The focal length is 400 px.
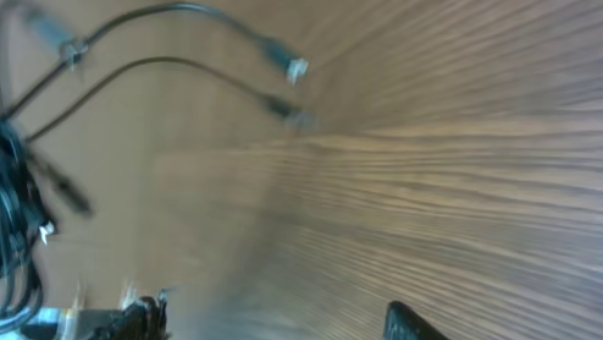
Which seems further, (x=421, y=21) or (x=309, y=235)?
(x=309, y=235)

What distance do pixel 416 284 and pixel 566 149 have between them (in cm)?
11.0

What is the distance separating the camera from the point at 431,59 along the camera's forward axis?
271mm

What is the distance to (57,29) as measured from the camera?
2.729ft

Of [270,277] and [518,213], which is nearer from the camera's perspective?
[518,213]

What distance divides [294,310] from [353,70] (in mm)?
212

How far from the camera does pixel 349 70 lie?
345mm

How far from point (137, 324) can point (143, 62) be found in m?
0.98

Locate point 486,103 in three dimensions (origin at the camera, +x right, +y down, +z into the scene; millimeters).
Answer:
(105, -38, 231)

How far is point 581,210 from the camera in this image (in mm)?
182

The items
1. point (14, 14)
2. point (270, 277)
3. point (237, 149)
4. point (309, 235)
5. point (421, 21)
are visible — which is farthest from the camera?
point (14, 14)

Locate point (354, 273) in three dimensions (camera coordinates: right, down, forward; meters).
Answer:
(0.039, 0.076, 0.293)

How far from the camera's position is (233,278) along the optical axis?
45.3 cm

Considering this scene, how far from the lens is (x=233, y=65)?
587 mm

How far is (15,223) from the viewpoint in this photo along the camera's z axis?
8.40 inches

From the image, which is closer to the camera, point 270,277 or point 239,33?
point 270,277

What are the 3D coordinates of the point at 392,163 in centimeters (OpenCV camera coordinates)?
(6.3, -0.5, 28.3)

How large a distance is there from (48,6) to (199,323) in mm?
756

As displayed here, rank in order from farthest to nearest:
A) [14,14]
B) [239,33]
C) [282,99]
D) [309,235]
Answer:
[14,14] > [239,33] > [282,99] > [309,235]

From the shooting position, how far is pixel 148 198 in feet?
2.92

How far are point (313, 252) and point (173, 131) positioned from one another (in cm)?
56.5

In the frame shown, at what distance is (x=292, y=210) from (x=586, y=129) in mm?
242

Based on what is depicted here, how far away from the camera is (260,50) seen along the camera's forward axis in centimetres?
51.4
